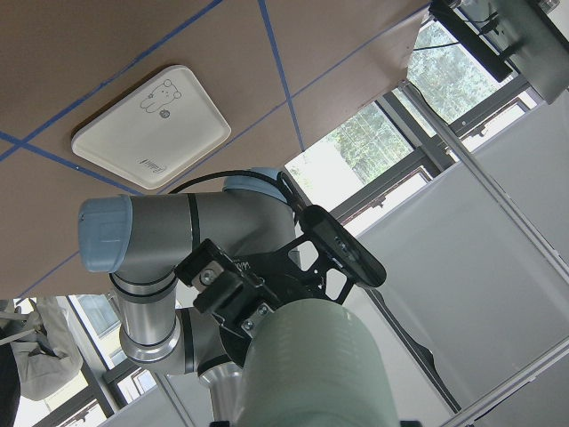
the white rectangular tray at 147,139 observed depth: 0.743 meters.
